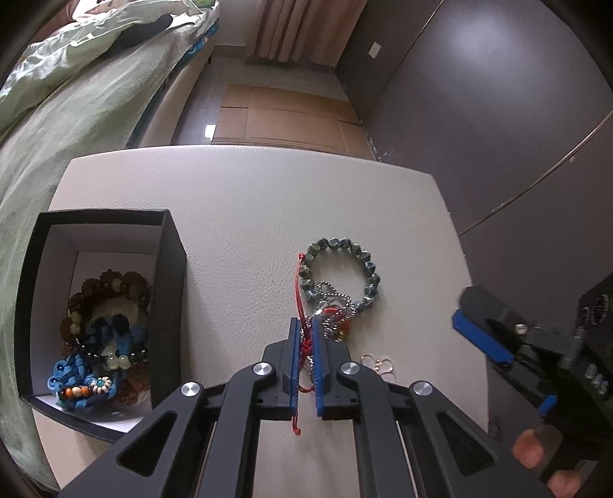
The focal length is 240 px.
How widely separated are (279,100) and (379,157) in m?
0.551

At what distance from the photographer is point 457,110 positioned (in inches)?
19.56

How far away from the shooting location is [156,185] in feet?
0.524

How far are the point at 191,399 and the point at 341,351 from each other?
6.2 centimetres

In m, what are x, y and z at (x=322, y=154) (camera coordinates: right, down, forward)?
(0.015, -0.108, 0.220)

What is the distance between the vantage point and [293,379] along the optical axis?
7.5 centimetres

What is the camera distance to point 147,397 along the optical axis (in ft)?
0.329

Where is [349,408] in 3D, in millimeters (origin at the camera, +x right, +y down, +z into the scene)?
(13, 45, 62)

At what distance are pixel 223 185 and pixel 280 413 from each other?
170 mm

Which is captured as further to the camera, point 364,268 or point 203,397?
point 364,268

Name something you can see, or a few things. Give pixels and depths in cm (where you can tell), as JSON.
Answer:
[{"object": "white table", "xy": [238, 215], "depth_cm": 17.2}, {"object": "dark wall", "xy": [498, 115]}, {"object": "grey-green bead bracelet", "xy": [341, 268]}, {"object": "red cord bracelet", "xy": [305, 347]}, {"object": "pale green quilt", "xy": [58, 115]}, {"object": "black box", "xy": [171, 291], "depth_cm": 11.1}]

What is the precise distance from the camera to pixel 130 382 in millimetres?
91

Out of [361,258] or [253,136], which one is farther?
[253,136]

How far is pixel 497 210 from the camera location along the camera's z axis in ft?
1.454

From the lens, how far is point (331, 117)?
0.983m

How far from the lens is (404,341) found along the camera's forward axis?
172 mm

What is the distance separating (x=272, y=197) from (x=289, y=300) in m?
0.084

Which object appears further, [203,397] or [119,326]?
[119,326]
